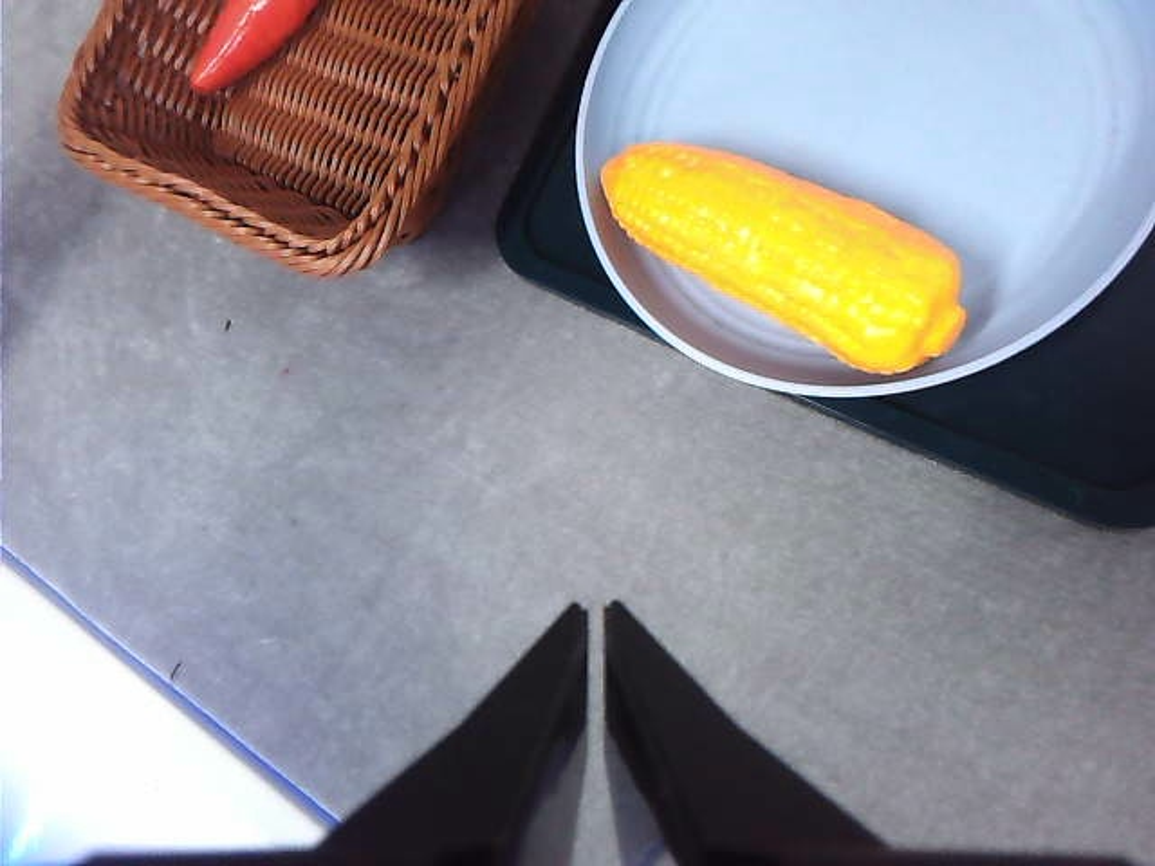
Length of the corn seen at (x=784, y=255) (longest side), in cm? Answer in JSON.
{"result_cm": 13.5}

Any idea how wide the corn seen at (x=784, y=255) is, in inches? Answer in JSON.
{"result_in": 1.8}

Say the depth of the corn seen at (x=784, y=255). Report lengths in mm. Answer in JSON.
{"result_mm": 262}

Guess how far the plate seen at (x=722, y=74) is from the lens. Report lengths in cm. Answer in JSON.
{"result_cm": 32.4}

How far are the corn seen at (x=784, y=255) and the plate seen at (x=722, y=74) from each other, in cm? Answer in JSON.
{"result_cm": 10.5}

